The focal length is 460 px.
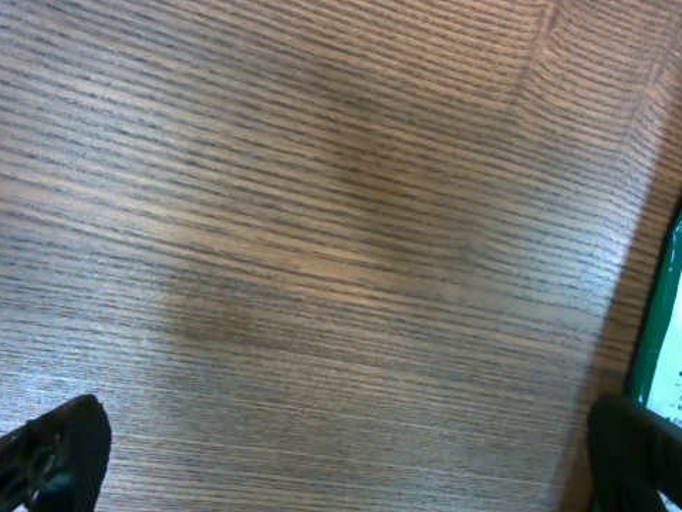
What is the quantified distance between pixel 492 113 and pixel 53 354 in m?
0.133

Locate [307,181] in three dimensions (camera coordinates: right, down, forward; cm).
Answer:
(-0.9, -1.9, 12.1)

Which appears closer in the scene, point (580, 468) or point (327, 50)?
point (327, 50)

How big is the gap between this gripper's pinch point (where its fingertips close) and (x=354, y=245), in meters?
0.048

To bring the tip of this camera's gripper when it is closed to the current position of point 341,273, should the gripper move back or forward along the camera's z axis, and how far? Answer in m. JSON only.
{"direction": "forward", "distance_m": 0.032}

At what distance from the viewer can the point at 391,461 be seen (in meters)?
0.144

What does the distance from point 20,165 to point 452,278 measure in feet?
0.374

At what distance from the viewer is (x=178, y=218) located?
4.63 inches

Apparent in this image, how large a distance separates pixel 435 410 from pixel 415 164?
0.075m

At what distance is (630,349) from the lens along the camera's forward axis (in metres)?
0.148

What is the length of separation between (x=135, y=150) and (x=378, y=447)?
109 mm

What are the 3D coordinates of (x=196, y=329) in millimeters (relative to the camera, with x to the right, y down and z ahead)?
(-39, 20, 125)

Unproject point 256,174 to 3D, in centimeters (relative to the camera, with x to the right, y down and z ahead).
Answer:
(-2.1, -2.1, 11.8)

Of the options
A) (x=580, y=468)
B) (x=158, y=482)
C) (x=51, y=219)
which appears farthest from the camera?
(x=580, y=468)

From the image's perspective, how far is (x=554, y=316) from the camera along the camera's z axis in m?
0.141

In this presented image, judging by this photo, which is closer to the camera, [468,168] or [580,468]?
[468,168]

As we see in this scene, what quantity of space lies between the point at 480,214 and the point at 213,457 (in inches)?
4.11

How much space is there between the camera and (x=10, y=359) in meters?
0.119

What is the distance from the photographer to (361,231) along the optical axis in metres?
0.126

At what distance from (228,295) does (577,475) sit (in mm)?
134

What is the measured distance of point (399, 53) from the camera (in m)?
0.117

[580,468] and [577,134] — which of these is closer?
[577,134]

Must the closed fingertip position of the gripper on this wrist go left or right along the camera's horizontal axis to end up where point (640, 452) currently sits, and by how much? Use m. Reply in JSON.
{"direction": "right", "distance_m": 0.046}

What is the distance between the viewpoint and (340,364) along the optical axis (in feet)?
0.439

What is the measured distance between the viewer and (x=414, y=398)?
0.140 metres

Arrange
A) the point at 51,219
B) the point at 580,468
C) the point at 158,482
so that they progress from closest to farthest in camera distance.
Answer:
the point at 51,219 → the point at 158,482 → the point at 580,468

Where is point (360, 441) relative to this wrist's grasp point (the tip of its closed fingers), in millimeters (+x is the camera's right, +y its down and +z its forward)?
(5, 23, 45)
